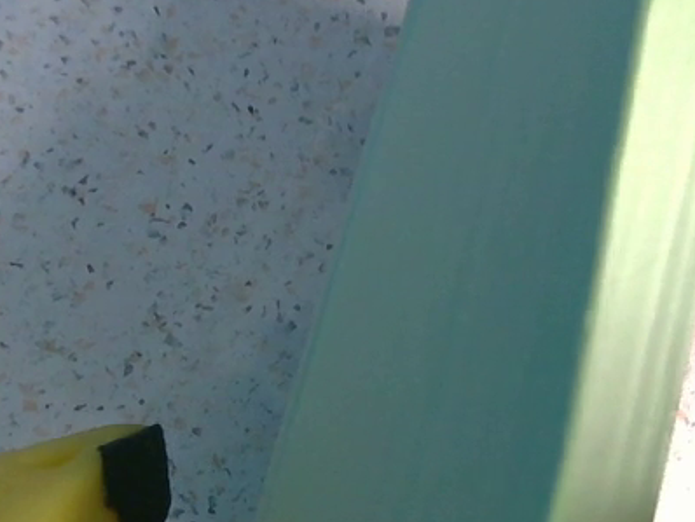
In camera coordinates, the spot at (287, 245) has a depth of 7.0 inches.
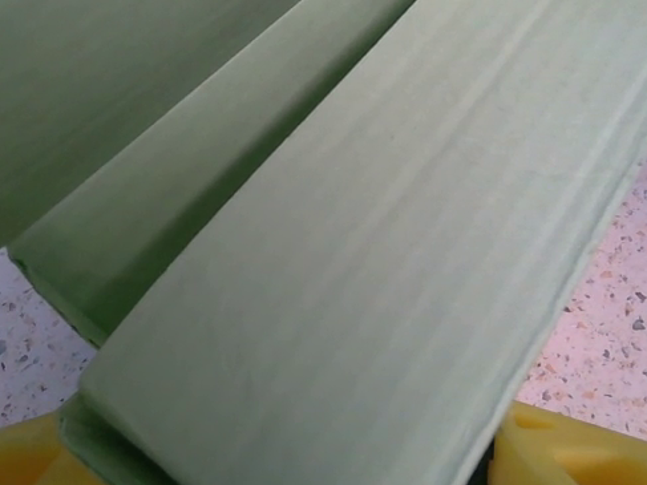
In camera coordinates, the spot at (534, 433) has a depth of 2.9 inches.
